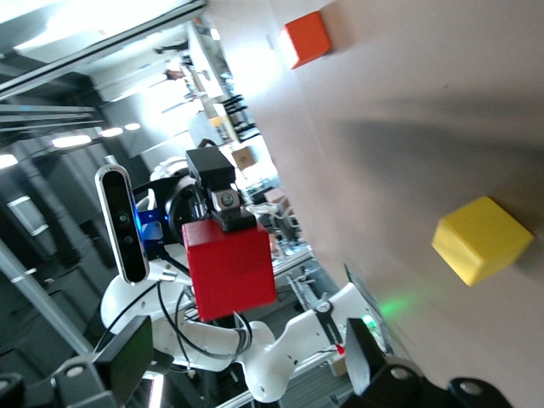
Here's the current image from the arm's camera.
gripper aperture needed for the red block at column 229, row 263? Around 6.0 cm across.
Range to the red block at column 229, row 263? Looks like 24.3 cm.
